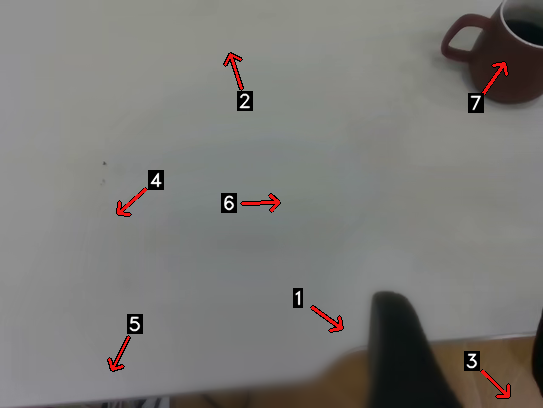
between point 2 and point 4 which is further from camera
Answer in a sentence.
Point 2 is farther.
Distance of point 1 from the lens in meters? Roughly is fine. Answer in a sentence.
Point 1 sits about 0.47 meters away.
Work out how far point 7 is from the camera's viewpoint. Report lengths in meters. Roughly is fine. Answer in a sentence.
The camera is 0.53 meters from point 7.
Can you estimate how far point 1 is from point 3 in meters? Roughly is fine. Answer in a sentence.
It's about 1.11 meters.
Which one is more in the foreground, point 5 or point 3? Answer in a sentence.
It looks like point 5 is nearer.
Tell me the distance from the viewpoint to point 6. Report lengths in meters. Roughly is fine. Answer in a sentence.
Point 6 sits about 0.53 meters away.
